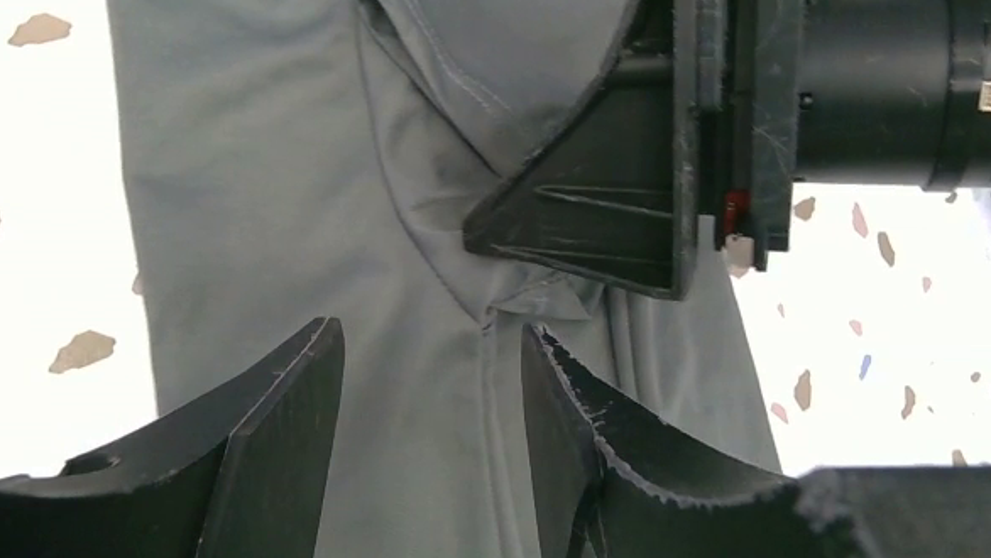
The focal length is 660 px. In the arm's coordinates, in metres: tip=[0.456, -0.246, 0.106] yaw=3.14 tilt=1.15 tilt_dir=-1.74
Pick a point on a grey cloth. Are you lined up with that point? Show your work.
Grey cloth: at (364, 7)
Going straight down, the gripper lands at: (346, 366)
Error right in the image: about -0.001 m
Error up in the image: about 0.141 m
Image right, in the arm's axes = (cos(yaw), sin(yaw)) = (cos(3.14), sin(3.14)) = (-1.000, 0.002)
Image up, in the arm's axes = (-sin(yaw), cos(yaw)) = (-0.002, -1.000)
Move = error right * image right + error up * image up = -0.001 * (-1.000, 0.002) + 0.141 * (-0.002, -1.000) = (0.001, -0.141) m
Target = tip + move = (0.456, -0.246) + (0.001, -0.141) = (0.457, -0.387) m
Distance to move = sqrt(0.001^2 + (-0.141)^2) = 0.141 m
Lined up (within 0.02 m)? 0.141 >= 0.02, so no
